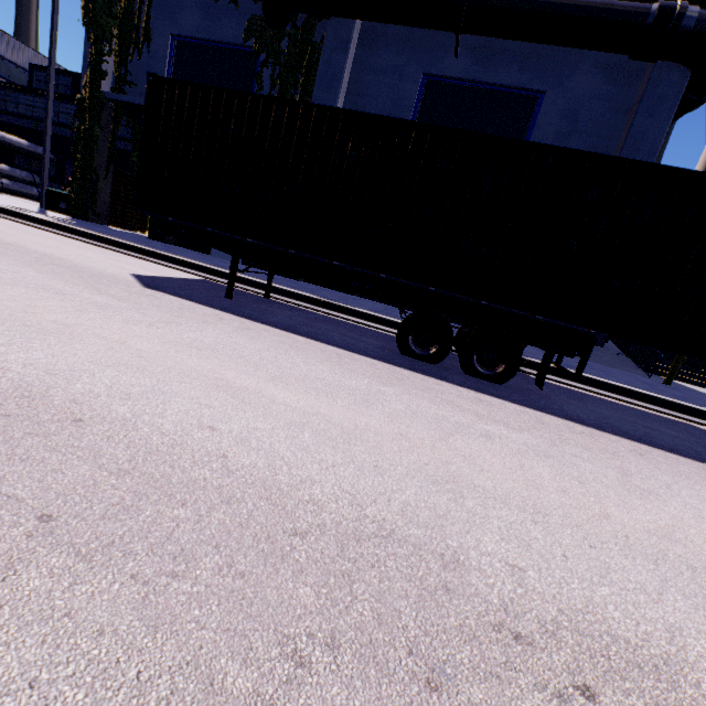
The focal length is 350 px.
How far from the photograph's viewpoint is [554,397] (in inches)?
231

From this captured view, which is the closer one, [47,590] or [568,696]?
[47,590]

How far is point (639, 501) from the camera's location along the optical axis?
275 centimetres

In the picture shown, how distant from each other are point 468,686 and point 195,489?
126 cm

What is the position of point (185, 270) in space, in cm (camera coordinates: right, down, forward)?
(-435, -214, 918)

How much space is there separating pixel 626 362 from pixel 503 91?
10612mm

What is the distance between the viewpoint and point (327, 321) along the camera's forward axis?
743 centimetres

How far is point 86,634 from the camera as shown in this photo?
96 cm

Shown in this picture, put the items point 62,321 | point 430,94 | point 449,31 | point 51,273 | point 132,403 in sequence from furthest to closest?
point 430,94
point 449,31
point 51,273
point 62,321
point 132,403

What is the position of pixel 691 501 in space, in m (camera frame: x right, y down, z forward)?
(2.90, 1.27, 3.03)

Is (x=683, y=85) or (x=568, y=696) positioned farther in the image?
(x=683, y=85)

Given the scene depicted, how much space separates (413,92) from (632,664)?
14669 mm

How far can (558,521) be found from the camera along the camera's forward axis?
2.16 m

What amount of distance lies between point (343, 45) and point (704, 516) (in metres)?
15.0

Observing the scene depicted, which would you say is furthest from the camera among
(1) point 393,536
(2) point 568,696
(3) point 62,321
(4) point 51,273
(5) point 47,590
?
(4) point 51,273

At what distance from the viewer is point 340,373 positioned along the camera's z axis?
13.1 ft

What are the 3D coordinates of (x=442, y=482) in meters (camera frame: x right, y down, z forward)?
(0.57, 0.82, 2.25)

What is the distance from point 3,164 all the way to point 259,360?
34.5 metres

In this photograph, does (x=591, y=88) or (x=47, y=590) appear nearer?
(x=47, y=590)

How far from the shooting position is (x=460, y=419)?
11.6 ft

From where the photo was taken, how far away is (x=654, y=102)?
10.1 m

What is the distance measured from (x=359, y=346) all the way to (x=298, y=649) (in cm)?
477

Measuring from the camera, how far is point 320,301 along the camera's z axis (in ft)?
29.1
